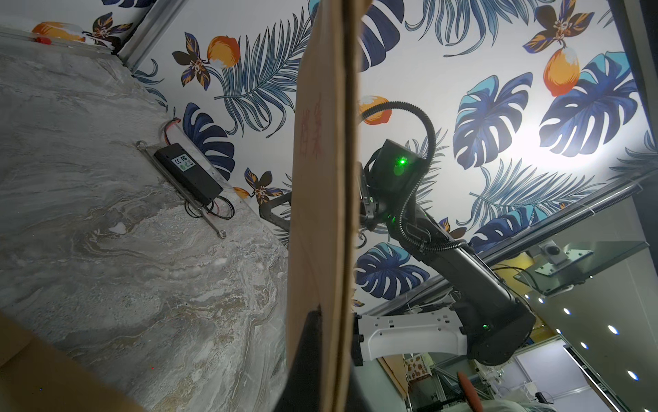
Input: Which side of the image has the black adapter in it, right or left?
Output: left
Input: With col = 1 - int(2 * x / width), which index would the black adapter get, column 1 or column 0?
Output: column 1
